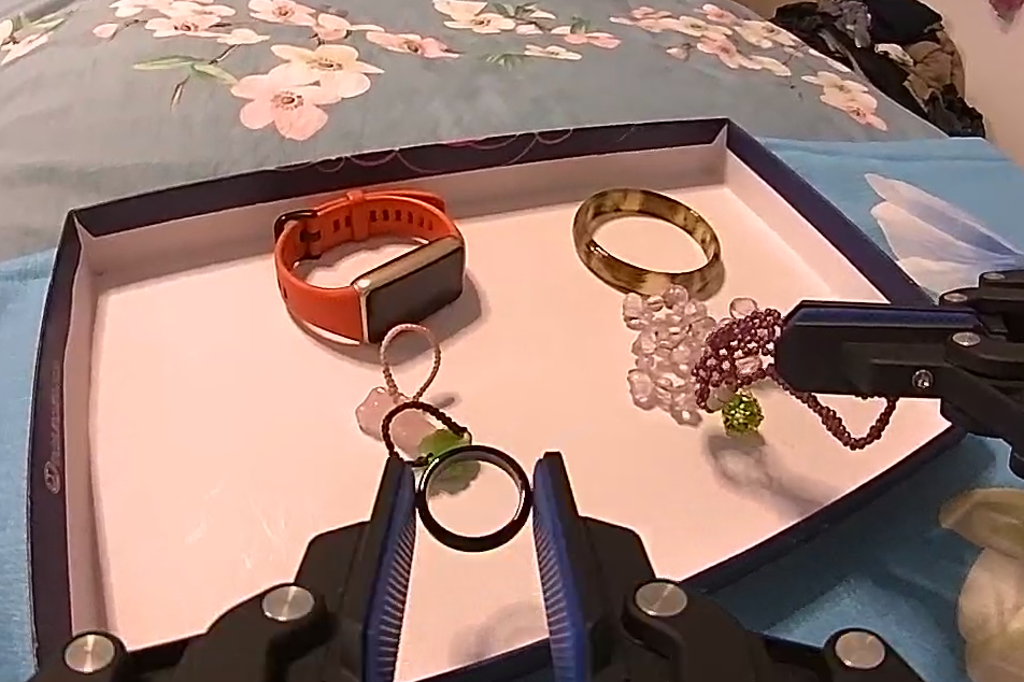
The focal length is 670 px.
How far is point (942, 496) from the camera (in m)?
0.183
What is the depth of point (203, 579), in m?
0.151
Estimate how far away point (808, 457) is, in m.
0.194
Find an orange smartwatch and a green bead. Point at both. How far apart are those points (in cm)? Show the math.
Orange smartwatch: at (411, 286), depth ≈ 21.1 cm
Green bead: at (740, 412), depth ≈ 20.0 cm
Difference across the image ≈ 11.3 cm
Depth difference = 21.1 − 20.0 = 1.1 cm
Distance = √(difference across the image² + depth difference²) = √(11.3² + 1.1²) = 11.4 cm
